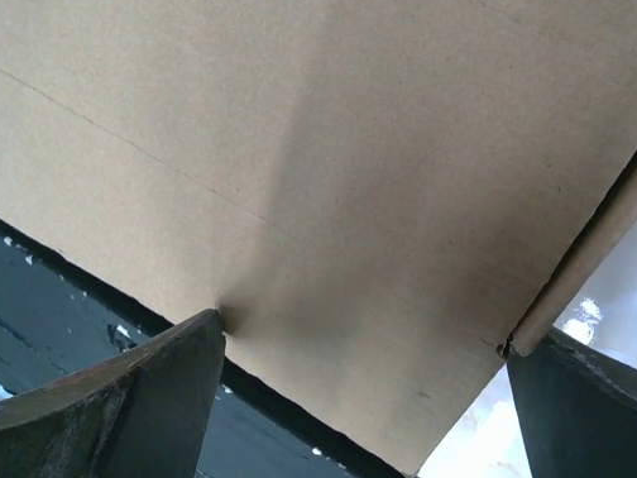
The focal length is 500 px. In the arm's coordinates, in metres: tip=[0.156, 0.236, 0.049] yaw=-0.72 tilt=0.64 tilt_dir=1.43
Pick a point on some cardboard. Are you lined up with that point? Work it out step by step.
Cardboard: at (358, 146)
Where the gripper would land if lowered straight down: (364, 317)
Offset right in the image ≈ 0.008 m
Offset up in the image ≈ 0.054 m
Image right, in the arm's axes = (cos(yaw), sin(yaw)) = (cos(-0.72), sin(-0.72)) = (0.752, -0.659)
Image up, in the arm's axes = (-sin(yaw), cos(yaw)) = (0.659, 0.752)
Move = offset right · image right + offset up · image up = 0.008 · (0.752, -0.659) + 0.054 · (0.659, 0.752) = (0.042, 0.035) m
New position = tip + move = (0.156, 0.236) + (0.042, 0.035) = (0.198, 0.271) m
Distance to move = √(0.042² + 0.035²) = 0.055 m
Lined up (within 0.02 m)? 0.055 ≥ 0.02, so no
